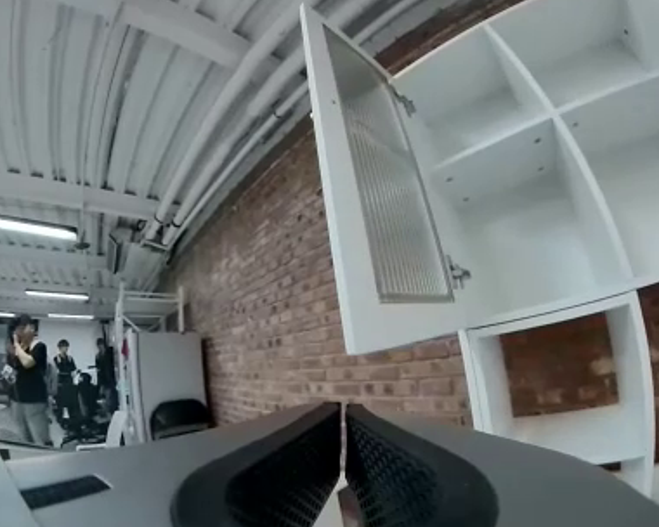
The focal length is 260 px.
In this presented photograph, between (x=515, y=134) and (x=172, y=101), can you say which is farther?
(x=172, y=101)

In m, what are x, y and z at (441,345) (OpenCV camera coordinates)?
(0.337, 0.250, 0.729)

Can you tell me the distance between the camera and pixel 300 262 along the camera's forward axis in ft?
4.122

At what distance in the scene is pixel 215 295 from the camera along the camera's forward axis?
1954mm

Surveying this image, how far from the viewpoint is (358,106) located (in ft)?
1.286

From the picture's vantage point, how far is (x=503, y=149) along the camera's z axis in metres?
0.424

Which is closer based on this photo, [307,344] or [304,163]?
[307,344]

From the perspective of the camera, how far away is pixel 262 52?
993 mm

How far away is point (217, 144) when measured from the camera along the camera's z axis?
73.51 inches

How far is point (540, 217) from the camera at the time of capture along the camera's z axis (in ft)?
1.658

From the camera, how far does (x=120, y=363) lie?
6.089 feet

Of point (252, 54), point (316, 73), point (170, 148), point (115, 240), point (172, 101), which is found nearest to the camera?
point (316, 73)

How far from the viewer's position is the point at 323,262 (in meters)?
1.144

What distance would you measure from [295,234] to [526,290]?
40.90 inches

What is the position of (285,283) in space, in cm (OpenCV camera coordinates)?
(-22.5, 10.1, 132.2)

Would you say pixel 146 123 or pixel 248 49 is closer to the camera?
pixel 248 49

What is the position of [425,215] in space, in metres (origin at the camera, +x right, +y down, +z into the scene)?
(0.163, -0.082, 0.424)

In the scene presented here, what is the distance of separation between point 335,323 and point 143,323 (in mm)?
3327

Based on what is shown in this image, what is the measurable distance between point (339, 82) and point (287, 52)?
1.360 meters

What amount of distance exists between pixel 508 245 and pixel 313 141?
3.673 feet

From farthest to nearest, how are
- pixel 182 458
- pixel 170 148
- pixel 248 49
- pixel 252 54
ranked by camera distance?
pixel 170 148, pixel 248 49, pixel 252 54, pixel 182 458

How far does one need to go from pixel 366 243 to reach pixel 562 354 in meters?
0.620

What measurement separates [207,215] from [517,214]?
2.440 metres
